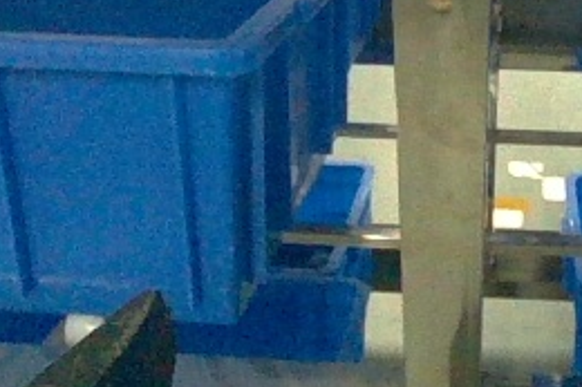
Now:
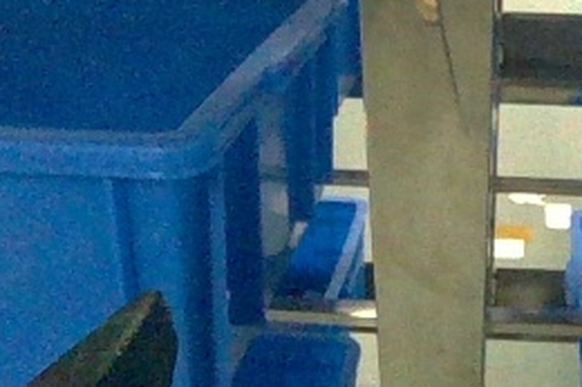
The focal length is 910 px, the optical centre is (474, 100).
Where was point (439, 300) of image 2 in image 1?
[449, 150]
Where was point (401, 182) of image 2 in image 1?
[420, 46]
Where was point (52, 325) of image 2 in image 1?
[118, 207]
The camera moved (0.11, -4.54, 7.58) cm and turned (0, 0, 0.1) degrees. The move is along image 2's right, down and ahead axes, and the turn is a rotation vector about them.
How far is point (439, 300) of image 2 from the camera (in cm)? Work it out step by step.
Same point in image 1: (449, 150)
Lens distortion: small
Corrected for the turn = (449, 150) rotated by (0, 0, -0.1) degrees = (449, 150)
Shift in y = 150 − 300 = -150 px
Pixels from centre = 150 − 100 = 50 px
Depth = (focal length × move down − pixels from centre × move ahead) ÷ shift = (910 × (-4.54) − 50 × 7.58) ÷ (-150) = (-4131.4 − 379) ÷ (-150) = -4510.4 ÷ (-150) = 30.1 cm
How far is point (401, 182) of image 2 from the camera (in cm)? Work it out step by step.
Same point in image 1: (420, 46)
Lens distortion: small
Corrected for the turn = (420, 46) rotated by (0, 0, -0.1) degrees = (420, 46)
Shift in y = 46 − 182 = -136 px
Pixels from centre = 46 − 100 = -54 px
Depth = (focal length × move down − pixels from centre × move ahead) ÷ shift = (910 × (-4.54) − (-54) × 7.58) ÷ (-136) = (-4131.4 − (-409.32)) ÷ (-136) = -3722.08 ÷ (-136) = 27.4 cm
